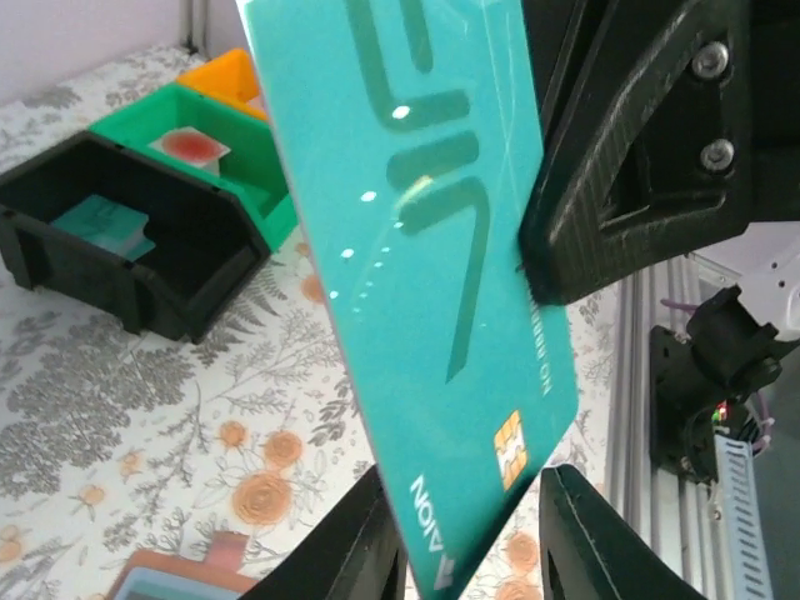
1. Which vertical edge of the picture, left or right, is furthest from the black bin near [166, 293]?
Right.
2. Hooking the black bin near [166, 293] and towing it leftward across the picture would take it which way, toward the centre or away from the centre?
Away from the centre.
